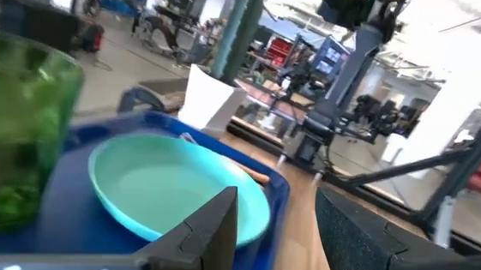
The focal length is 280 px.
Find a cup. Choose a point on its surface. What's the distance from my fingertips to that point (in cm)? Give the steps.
Where the fingertips would meet: pixel (280, 200), depth ≈ 11.0 cm
Cup: pixel (18, 131), depth ≈ 21.9 cm
Ahead = object depth − fingertip depth = 21.9 − 11.0 = 10.9 cm
Right of the fingertips ≈ -19.9 cm
Down from the fingertips ≈ -3.5 cm
Total distance = √(ahead² + right² + down²) = √(10.9² + (-19.9)² + (-3.5)²) = 23.0 cm
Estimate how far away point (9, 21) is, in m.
2.771
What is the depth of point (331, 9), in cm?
45.7
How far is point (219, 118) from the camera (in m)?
0.694
